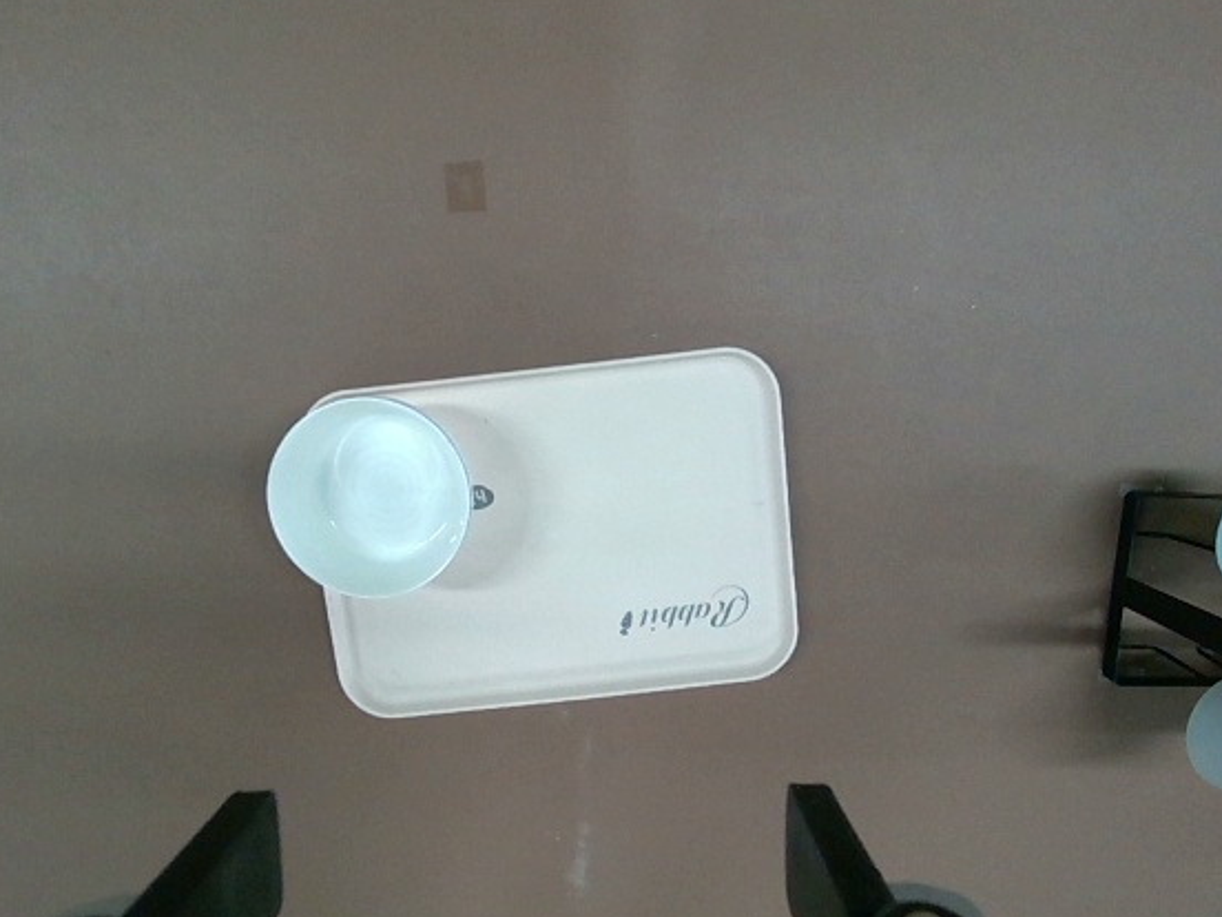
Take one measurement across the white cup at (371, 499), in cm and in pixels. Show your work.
True size ≈ 11.9 cm
Opposite edges: (296, 425), (442, 570)
Size in pixels = sqrt((442 - 296)^2 + (570 - 425)^2) = 206 px
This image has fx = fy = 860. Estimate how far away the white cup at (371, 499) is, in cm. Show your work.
Distance = focal length * true size / size in pixels = 860 * 11.9 / 206 = 49.7 cm
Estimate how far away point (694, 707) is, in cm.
57.9
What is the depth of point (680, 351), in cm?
54.0
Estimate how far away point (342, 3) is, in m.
0.51
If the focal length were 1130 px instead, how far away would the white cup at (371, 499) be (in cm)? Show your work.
Distance = focal length * true size / size in pixels = 1130 * 11.9 / 206 = 65.3 cm
